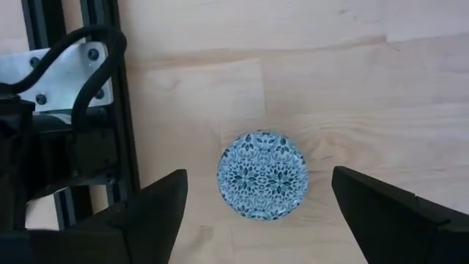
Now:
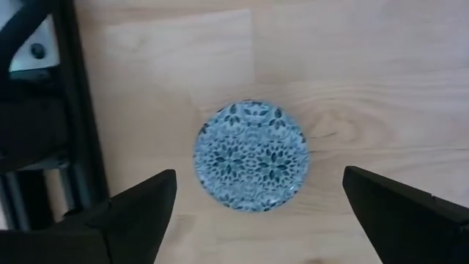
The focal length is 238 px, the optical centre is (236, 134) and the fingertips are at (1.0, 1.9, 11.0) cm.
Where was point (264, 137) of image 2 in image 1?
[272, 160]
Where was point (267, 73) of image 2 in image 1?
[275, 108]
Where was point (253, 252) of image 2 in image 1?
[263, 260]
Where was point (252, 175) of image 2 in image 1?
[263, 190]
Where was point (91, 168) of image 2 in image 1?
[131, 184]
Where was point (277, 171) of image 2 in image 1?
[283, 187]
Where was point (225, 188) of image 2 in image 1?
[241, 200]
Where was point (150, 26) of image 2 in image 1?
[182, 72]
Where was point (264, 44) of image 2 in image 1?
[272, 85]
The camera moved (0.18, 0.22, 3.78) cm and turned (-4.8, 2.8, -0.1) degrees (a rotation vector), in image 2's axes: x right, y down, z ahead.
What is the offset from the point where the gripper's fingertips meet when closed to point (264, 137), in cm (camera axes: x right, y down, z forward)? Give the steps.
Match in image 1: (272, 160)
Lens distortion: small
With the camera's turn undone = (272, 160) rotated by (4.8, -2.8, 0.1) degrees = (260, 140)
Shift in x = 260 - 264 = -4 px, too small to triangulate
Depth: about 12.4 cm
Right of the camera = (x - centre x) * depth / focal length = (264 - 236) * 12.4 / 238 = 1.5 cm
Down from the camera = (y - centre y) * depth / focal length = (137 - 134) * 12.4 / 238 = 0.2 cm
Offset = (right, down, depth) - fingertips = (1.5, 0.2, 12.4) - (1.0, 1.9, 11.0) = (0.5, -1.7, 1.4) cm
If I closed now, would that point be between the fingertips? no
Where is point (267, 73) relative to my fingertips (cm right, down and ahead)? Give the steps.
Match in image 1: (275, 108)
Lens distortion: small
With the camera's turn undone = (275, 108) rotated by (4.8, -2.8, 0.1) degrees = (264, 88)
Shift in y = 88 - 73 = 15 px
Pixels from centre = 88 - 134 = -46 px
Depth = (focal length * move down - pixels from centre * move ahead) / shift = (238 * 0.22 - (-46) * 3.78) / 15 = (52.36 - (-173.88)) / 15 = 226.24 / 15 = 15.1 cm
Right of the camera = (x - centre x) * depth / focal length = (267 - 236) * 15.1 / 238 = 2.0 cm
Down from the camera = (y - centre y) * depth / focal length = (73 - 134) * 15.1 / 238 = -3.9 cm
Offset = (right, down, depth) - fingertips = (2.0, -3.9, 15.1) - (1.0, 1.9, 11.0) = (1.0, -5.8, 4.1) cm
If I closed now, would that point be between the fingertips? no
